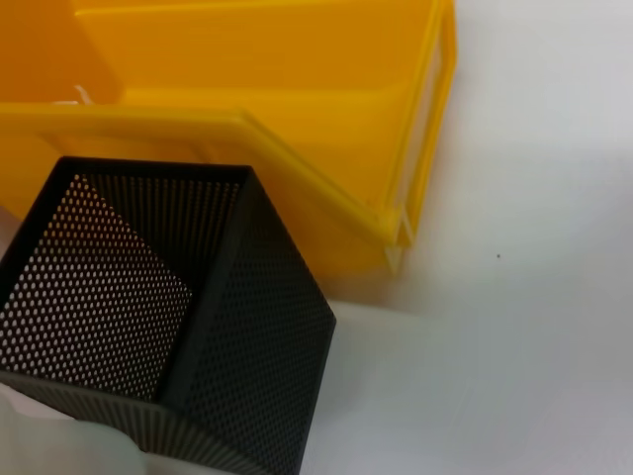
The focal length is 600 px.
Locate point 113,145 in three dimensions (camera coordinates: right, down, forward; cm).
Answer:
(-6.6, -3.2, 20.5)

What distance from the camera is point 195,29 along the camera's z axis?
320mm

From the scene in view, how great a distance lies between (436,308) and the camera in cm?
25.5

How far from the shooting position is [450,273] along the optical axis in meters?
0.262

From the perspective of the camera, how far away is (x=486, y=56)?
32.4 centimetres

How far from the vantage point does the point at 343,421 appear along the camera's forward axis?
0.240 meters

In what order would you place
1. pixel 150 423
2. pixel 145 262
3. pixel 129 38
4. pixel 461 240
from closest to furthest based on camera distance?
pixel 150 423
pixel 145 262
pixel 461 240
pixel 129 38

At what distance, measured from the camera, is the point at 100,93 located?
356 mm

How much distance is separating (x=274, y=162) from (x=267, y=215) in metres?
0.017

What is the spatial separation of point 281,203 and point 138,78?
0.669ft

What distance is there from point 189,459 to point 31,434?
5.8cm

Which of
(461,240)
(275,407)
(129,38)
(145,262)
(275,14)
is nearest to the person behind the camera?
(275,407)

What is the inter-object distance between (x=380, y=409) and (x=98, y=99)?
0.241 m

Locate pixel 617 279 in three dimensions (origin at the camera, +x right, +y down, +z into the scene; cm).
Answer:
(12.2, 1.6, 24.1)

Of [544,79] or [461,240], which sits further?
[544,79]

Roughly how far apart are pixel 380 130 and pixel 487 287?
10.4cm

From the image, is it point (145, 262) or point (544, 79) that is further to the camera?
point (544, 79)

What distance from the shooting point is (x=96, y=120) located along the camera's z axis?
19.1 cm

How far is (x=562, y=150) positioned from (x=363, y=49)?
0.106 m

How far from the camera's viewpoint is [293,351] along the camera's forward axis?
0.712ft

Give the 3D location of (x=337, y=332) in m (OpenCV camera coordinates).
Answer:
(0.012, 0.040, 0.261)

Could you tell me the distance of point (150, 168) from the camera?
0.624 feet

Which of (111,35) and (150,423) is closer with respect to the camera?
(150,423)
